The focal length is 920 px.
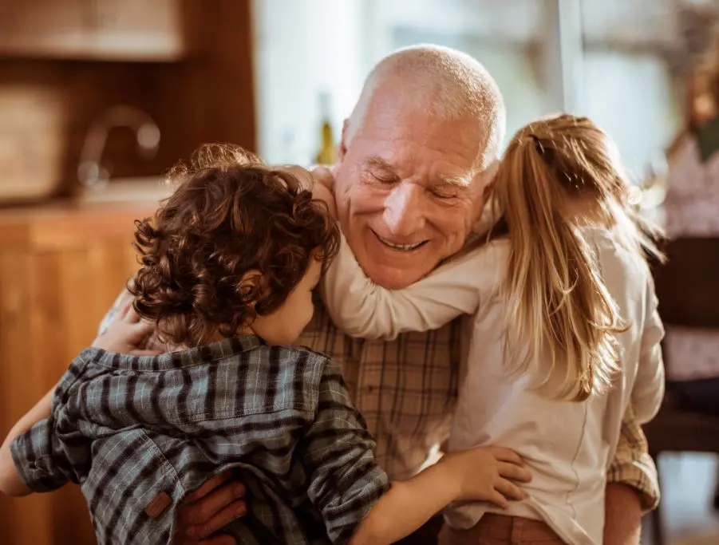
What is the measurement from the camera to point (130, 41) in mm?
3854

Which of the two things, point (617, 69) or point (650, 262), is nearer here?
point (650, 262)

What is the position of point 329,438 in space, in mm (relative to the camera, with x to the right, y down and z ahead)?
(-38, 211, 1166)

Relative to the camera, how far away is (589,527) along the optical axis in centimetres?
144

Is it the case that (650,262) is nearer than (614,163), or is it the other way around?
(614,163)

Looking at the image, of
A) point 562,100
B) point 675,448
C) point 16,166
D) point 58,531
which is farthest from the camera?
point 562,100

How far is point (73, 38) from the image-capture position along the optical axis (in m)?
3.68

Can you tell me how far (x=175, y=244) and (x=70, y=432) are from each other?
31 centimetres

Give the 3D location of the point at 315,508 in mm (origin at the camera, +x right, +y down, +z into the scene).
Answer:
(-58, 311, 1210)

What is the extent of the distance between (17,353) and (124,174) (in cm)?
148

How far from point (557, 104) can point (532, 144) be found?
3.35m

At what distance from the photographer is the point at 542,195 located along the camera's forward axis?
1411 millimetres

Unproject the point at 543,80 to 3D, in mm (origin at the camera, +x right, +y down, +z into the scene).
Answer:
(939, -976, 4684)

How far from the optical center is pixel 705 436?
2525 millimetres

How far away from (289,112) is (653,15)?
6.13 ft

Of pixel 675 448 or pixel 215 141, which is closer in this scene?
pixel 675 448

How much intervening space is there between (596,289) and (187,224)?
0.61 metres

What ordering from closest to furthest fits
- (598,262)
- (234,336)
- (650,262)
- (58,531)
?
(234,336)
(598,262)
(650,262)
(58,531)

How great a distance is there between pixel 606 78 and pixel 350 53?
4.28ft

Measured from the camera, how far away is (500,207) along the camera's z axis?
1479mm

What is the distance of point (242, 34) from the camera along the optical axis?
4047mm

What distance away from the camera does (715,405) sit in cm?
259

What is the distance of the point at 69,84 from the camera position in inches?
161
